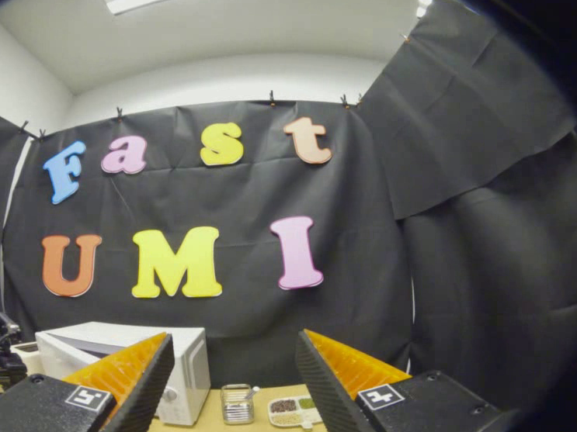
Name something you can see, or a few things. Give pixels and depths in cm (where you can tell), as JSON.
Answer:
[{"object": "microwave", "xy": [189, 364]}, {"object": "wire basket", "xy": [236, 402]}, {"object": "sectioned dish", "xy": [293, 411], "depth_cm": 44.5}]

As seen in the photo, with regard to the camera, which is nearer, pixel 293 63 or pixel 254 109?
pixel 254 109

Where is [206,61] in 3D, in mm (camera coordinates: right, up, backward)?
(-493, 1317, -1439)

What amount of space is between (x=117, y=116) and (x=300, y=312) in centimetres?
135.9

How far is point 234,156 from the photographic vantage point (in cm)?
101.4

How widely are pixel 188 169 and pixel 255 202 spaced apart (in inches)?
12.95

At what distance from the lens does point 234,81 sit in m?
1.365

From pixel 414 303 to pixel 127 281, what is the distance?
44.33 inches

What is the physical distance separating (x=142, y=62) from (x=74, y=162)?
108.0 cm

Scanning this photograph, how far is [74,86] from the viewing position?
3.546 feet

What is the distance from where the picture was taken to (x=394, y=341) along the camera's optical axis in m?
0.797

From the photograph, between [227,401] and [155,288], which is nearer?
[227,401]

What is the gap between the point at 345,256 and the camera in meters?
0.908

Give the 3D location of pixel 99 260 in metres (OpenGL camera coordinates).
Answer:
(-0.729, -0.188, -0.754)

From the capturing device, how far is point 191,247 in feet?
2.800

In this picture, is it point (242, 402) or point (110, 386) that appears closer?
point (110, 386)

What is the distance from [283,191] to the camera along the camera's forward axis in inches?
38.21

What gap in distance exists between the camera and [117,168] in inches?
35.23
